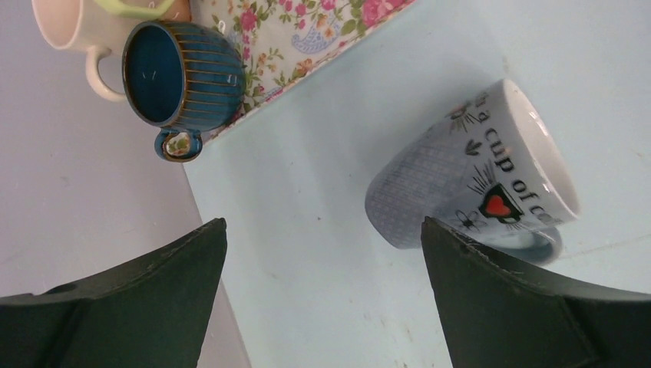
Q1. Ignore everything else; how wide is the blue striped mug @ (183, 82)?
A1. 92 mm.

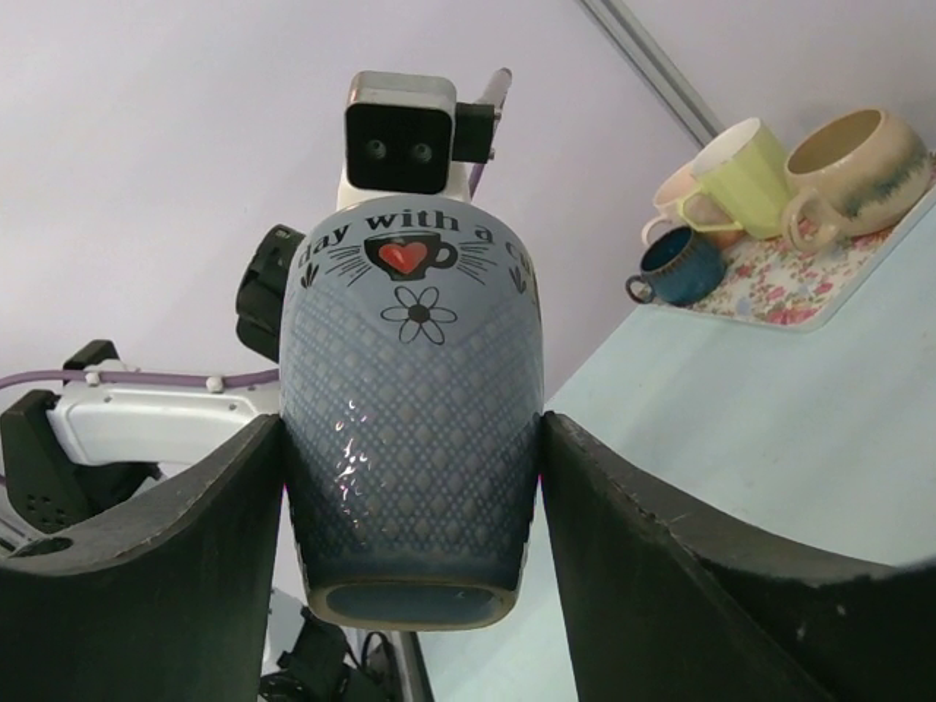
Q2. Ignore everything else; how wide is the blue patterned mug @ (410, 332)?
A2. 55 mm.

